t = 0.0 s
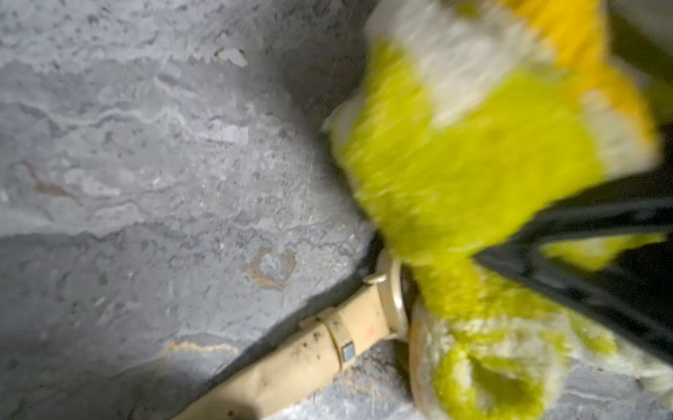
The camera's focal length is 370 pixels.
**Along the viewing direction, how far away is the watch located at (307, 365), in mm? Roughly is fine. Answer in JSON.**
{"result_mm": 101}

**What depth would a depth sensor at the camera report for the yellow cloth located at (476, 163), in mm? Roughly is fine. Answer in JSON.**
{"result_mm": 87}

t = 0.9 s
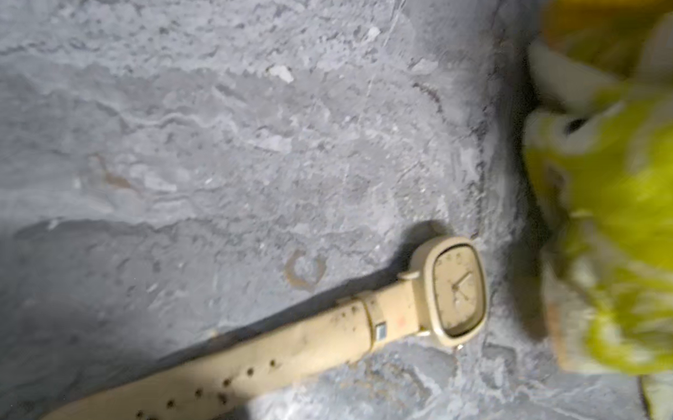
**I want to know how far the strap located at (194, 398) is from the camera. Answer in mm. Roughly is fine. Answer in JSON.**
{"result_mm": 84}

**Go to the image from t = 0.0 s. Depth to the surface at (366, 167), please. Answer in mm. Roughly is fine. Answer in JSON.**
{"result_mm": 88}

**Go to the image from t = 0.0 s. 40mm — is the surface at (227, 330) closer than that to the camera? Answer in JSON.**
{"result": false}

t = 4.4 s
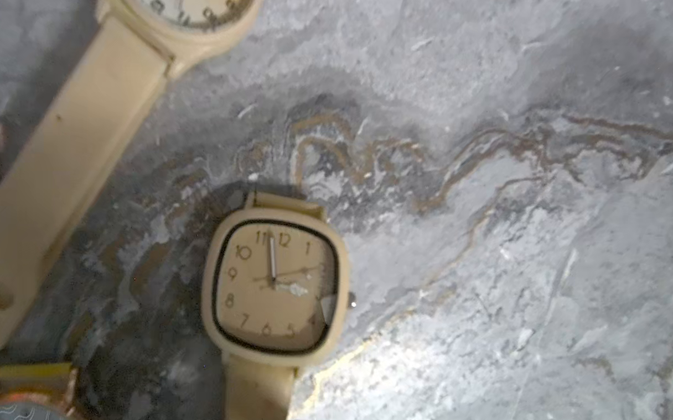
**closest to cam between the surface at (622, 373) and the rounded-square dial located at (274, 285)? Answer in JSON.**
{"result": "rounded-square dial located at (274, 285)"}

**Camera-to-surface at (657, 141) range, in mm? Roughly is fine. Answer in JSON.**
{"result_mm": 144}

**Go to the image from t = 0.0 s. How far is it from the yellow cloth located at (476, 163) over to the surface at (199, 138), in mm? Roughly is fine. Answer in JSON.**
{"result_mm": 63}

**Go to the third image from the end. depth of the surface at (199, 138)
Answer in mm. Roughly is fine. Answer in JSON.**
{"result_mm": 90}

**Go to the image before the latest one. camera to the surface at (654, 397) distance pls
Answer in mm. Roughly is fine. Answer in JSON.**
{"result_mm": 251}

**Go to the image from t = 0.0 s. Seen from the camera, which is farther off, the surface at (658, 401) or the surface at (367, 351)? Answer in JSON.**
{"result": "surface at (658, 401)"}

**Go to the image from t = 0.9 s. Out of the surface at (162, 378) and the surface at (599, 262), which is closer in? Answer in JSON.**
{"result": "surface at (162, 378)"}

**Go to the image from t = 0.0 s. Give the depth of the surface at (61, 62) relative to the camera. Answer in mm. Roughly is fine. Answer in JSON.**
{"result_mm": 72}

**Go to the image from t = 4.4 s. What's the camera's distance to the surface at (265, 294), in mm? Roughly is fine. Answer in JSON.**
{"result_mm": 86}

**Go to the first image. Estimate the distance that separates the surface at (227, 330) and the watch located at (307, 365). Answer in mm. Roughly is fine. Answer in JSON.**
{"result_mm": 25}

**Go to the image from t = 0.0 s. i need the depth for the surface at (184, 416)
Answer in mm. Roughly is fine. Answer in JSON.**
{"result_mm": 82}

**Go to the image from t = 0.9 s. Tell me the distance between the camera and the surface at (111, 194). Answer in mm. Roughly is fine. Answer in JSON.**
{"result_mm": 79}

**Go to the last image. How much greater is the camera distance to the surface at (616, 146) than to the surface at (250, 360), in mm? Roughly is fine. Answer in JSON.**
{"result_mm": 53}

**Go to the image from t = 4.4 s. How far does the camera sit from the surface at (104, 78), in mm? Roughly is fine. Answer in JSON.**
{"result_mm": 70}

